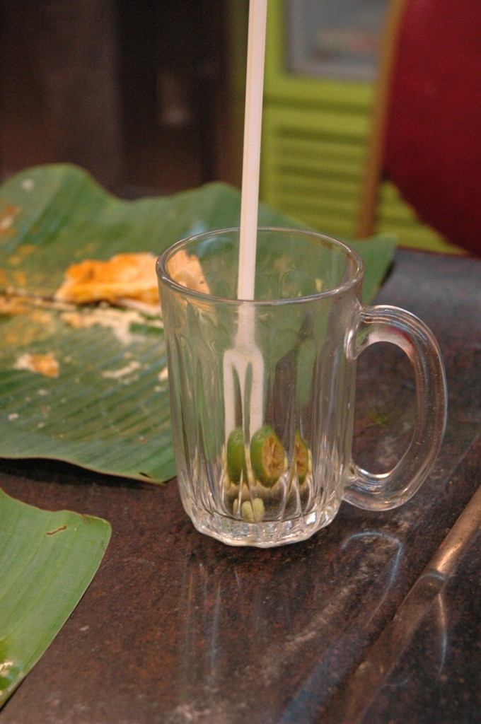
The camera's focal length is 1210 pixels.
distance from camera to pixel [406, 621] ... 17.4 inches
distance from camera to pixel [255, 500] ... 18.7 inches
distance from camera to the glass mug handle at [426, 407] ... 18.9 inches
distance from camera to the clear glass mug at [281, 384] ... 18.3 inches
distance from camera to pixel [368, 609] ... 17.8 inches
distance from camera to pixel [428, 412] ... 19.0 inches
